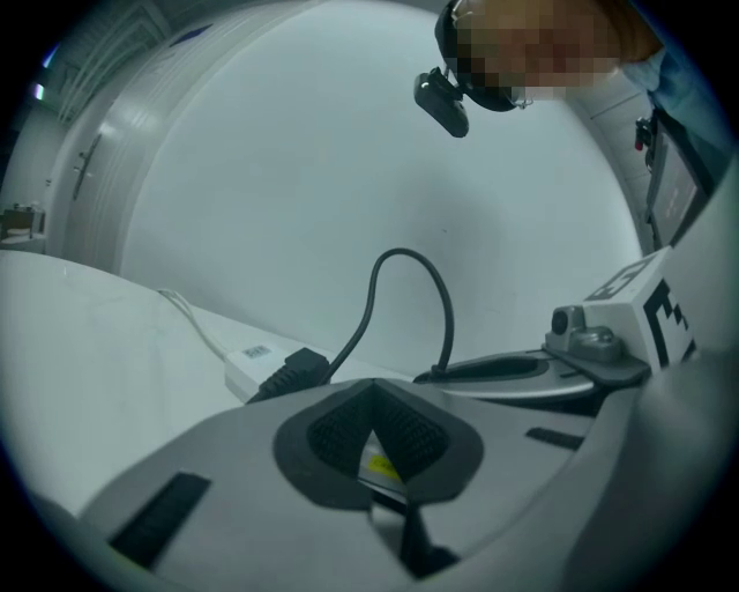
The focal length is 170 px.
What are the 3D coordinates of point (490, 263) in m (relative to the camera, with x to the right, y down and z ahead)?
(0.203, -0.052, 0.262)

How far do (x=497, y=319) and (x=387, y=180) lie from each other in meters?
0.31

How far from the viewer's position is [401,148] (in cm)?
23.1

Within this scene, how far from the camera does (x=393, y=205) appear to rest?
0.26 metres

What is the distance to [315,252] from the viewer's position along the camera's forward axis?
292 millimetres

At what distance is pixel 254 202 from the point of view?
0.914 ft

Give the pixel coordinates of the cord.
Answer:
[449,331]

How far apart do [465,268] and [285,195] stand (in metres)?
0.34

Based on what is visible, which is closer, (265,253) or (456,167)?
(456,167)

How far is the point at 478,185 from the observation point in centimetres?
23.9

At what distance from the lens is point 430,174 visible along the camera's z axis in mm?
238

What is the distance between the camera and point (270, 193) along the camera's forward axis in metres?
0.27

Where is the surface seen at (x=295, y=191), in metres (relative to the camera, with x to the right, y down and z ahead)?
(-0.135, -0.181, 0.268)

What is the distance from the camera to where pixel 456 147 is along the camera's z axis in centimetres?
22.7

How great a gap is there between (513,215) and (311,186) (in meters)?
0.36

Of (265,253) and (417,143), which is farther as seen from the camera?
(265,253)

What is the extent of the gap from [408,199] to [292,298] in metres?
0.27
